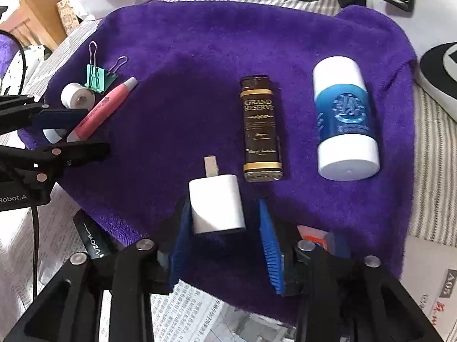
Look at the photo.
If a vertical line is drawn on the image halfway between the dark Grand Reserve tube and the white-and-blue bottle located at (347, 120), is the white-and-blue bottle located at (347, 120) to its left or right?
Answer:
right
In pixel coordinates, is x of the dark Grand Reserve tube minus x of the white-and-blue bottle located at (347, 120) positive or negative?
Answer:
negative
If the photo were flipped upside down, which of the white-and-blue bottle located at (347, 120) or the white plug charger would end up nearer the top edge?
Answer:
the white plug charger
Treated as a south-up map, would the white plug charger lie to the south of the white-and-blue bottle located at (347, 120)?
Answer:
no
